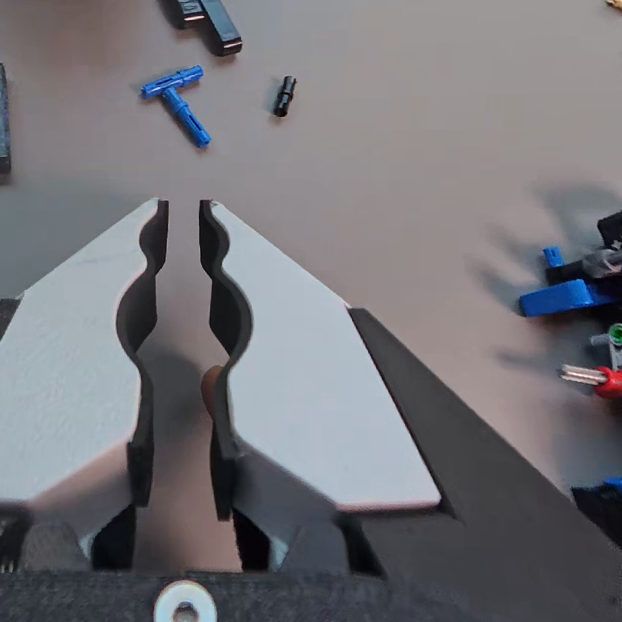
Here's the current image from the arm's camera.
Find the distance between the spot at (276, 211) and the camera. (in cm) About 18.0 cm from the camera.
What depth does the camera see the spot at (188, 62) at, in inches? The depth is 7.0 in.
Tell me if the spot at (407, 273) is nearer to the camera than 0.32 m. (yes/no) yes
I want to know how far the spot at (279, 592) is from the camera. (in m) 0.055 m, roughly.
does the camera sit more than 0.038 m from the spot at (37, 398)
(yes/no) yes
